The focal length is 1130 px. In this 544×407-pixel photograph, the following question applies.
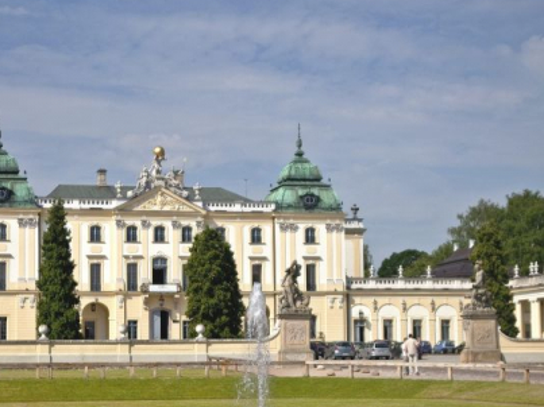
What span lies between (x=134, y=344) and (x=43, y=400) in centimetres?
2095

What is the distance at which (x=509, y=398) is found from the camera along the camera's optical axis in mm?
35879

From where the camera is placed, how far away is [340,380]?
43.5 meters

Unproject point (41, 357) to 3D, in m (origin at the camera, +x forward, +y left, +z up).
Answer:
(57.66, 11.93, -7.99)

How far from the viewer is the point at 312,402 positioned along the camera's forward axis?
36683 millimetres

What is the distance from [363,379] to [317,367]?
196 inches

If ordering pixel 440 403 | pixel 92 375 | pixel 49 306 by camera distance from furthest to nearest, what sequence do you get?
pixel 49 306
pixel 92 375
pixel 440 403

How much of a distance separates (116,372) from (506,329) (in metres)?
37.4

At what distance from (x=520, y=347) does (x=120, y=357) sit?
20224mm

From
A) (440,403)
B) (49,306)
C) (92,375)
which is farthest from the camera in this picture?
(49,306)

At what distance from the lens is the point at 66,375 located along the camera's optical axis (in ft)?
149

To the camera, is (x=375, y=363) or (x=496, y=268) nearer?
(x=375, y=363)

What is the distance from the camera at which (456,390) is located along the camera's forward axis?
1550 inches

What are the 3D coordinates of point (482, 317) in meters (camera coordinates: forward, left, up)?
(49.89, -9.20, -5.00)

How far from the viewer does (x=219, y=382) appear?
1700 inches

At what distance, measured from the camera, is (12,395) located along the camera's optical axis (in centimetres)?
3907

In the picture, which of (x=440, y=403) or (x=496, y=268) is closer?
(x=440, y=403)

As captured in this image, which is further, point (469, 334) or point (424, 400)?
point (469, 334)

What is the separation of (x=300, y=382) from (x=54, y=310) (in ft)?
118

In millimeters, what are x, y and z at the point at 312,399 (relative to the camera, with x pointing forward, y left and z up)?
(38340, -1376, -6679)

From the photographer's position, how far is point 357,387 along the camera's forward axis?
4188 cm

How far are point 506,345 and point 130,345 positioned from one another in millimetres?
19273

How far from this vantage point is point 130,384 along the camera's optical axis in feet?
136
